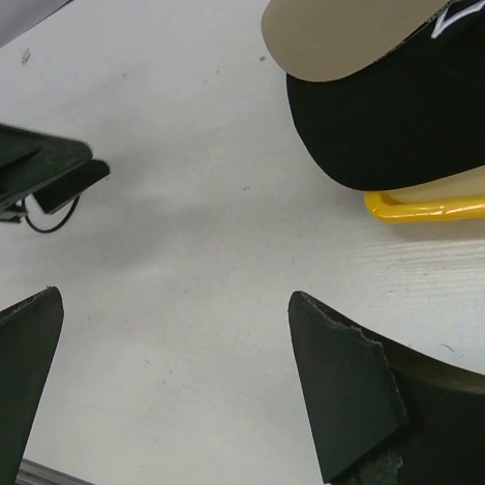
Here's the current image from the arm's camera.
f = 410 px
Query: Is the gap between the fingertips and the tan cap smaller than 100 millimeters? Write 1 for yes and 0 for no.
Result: 0
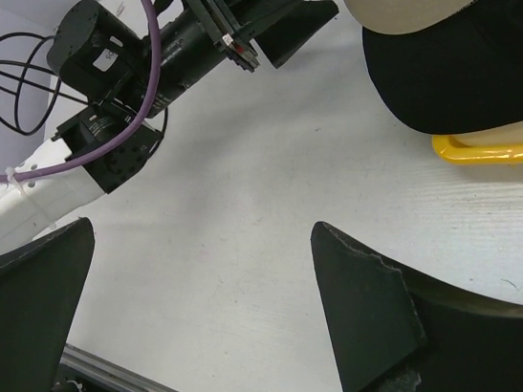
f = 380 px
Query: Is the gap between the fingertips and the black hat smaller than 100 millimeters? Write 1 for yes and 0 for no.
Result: 0
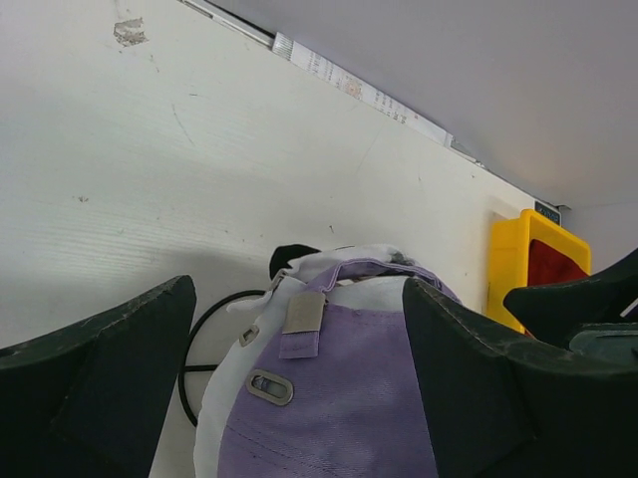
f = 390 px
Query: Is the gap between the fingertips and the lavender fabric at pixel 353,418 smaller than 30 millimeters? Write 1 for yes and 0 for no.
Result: 0
